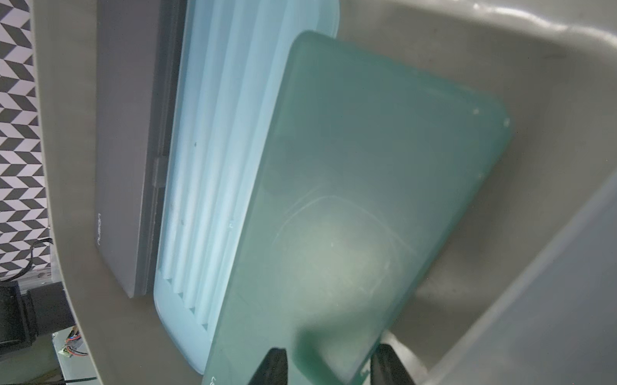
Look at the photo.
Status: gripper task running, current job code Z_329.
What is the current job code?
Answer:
Z_329
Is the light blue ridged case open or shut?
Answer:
It looks shut.
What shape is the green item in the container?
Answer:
It is a flat rectangle with rounded corners.
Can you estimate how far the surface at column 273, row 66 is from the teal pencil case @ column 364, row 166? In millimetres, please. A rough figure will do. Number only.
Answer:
56
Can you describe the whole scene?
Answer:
A grey container holds a dark grey case, a light blue ridged case and a smooth green case lying side by side at a slant. Two dark gripper tips show at the bottom edge. Outside the container on the left are a black and white patterned surface and some dark equipment.
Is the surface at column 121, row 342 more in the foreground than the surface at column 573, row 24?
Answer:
no
